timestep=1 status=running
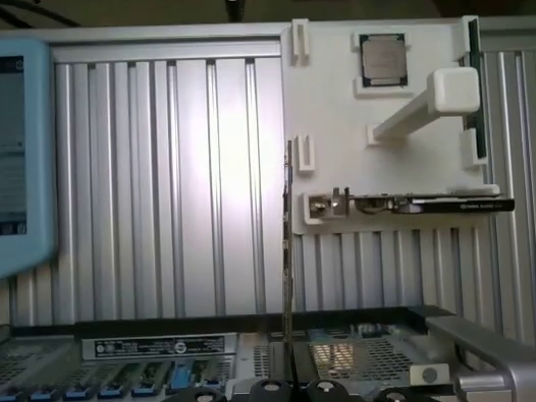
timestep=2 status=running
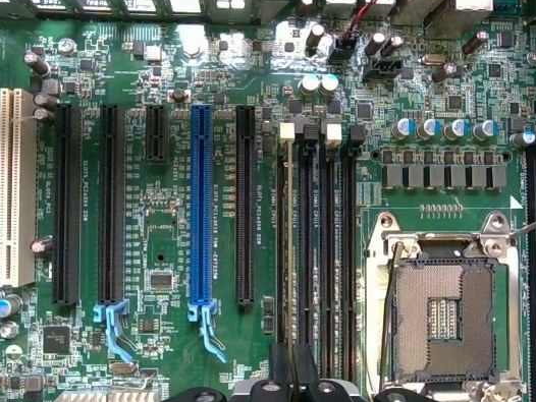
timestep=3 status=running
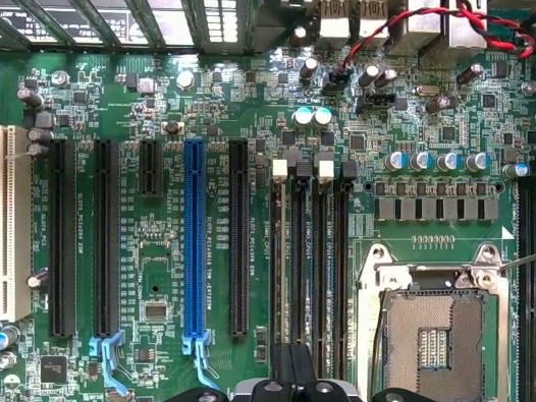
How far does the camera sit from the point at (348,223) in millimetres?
Roughly 194 millimeters

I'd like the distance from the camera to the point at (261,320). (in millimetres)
Roughly 193 millimeters

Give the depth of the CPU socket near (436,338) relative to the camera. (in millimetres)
Roughly 198 millimeters

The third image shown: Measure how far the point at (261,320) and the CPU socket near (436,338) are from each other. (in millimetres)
Roughly 87 millimeters

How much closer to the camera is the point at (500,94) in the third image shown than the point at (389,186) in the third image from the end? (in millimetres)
195 millimeters

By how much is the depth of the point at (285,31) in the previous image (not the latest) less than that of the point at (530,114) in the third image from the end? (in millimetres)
224 millimeters

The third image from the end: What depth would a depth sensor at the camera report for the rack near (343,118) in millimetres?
Roughly 400 millimeters

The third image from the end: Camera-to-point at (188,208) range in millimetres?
Roughly 395 millimeters

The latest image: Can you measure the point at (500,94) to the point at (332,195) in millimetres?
Roughly 101 millimeters

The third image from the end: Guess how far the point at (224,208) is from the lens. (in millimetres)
Roughly 398 millimeters

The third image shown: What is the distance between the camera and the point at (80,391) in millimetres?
Roughly 186 millimeters

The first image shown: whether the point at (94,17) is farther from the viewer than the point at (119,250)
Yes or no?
Yes

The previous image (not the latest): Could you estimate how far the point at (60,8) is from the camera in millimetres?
Roughly 183 millimeters

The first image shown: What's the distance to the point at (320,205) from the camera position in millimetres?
Roughly 342 millimeters

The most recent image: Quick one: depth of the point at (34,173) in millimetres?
Roughly 185 millimeters

